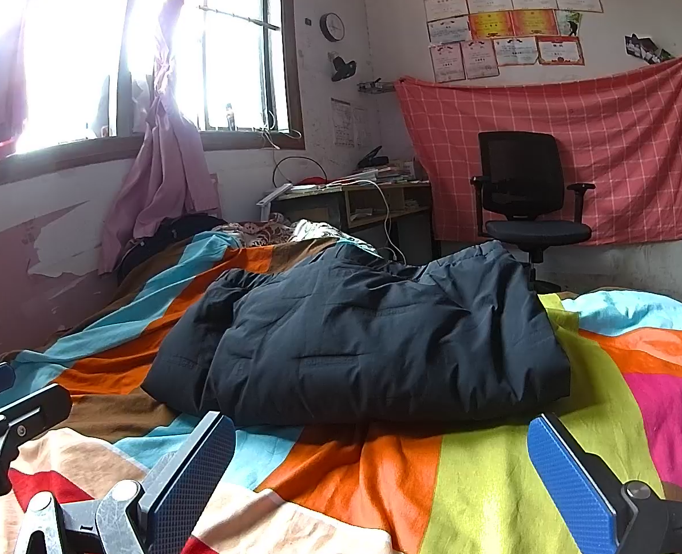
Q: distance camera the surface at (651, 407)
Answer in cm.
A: 23.7 cm
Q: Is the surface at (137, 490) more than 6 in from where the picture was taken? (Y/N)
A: N
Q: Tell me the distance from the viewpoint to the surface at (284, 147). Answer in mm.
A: 1473 mm
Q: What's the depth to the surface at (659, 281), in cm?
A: 134.8 cm
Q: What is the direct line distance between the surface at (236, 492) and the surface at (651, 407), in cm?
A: 42.2 cm
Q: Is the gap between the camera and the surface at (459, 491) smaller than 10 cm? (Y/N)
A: N
